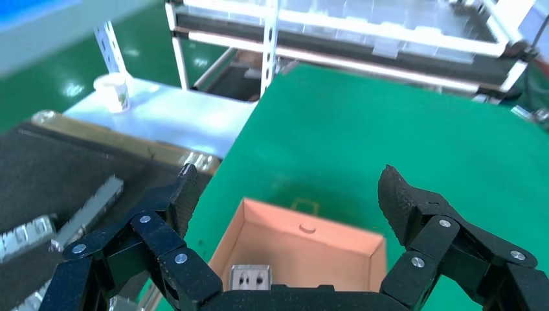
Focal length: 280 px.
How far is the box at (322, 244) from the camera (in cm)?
33.9
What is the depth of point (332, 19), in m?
0.792
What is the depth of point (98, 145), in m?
0.587
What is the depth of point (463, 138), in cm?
54.6
